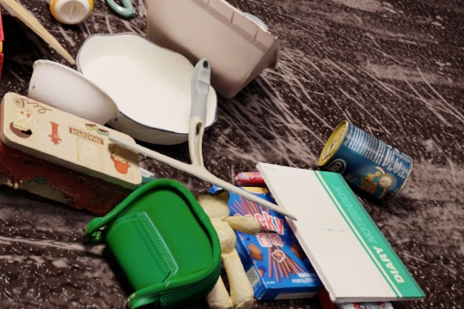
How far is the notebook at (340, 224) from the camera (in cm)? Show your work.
Endpoints: (258, 163), (424, 296)
True size ~ 26.2 cm
Size in pixels = sqrt((424 - 258)**2 + (296 - 163)**2) = 213 px
Focal length ~ 840 px
Depth = focal length * true size / size in pixels = 840 * 26.2 / 213 = 103.3 cm
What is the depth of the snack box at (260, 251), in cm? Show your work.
Endpoints: (216, 187), (266, 301)
True size ~ 14.9 cm
Size in pixels = sqrt((266 - 216)**2 + (301 - 187)**2) = 124 px
Depth = focal length * true size / size in pixels = 840 * 14.9 / 124 = 100.9 cm
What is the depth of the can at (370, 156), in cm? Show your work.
Endpoints: (327, 140), (404, 184)
True size ~ 12.7 cm
Size in pixels = sqrt((404 - 327)**2 + (184 - 140)**2) = 89 px
Depth = focal length * true size / size in pixels = 840 * 12.7 / 89 = 119.9 cm
